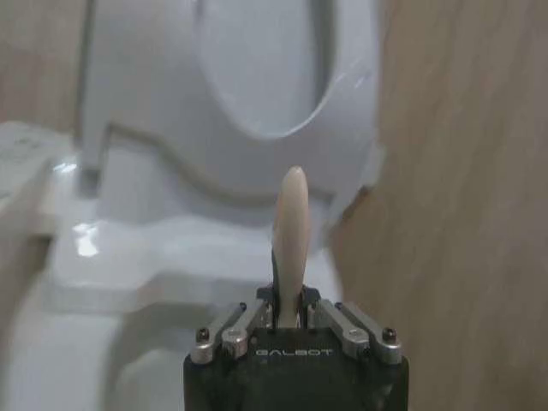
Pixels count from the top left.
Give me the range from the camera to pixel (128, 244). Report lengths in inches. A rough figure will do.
Its depth is about 12 in.

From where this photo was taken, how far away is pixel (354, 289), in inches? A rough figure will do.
I'd estimate 30 in.

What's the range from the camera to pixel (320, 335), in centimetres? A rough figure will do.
Its depth is about 13 cm.

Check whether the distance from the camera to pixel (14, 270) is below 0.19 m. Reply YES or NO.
NO

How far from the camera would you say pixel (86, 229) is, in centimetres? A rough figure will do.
Pixel (86, 229) sits about 29 cm away.

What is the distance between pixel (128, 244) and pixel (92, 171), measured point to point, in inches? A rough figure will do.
It comes to 3 in.

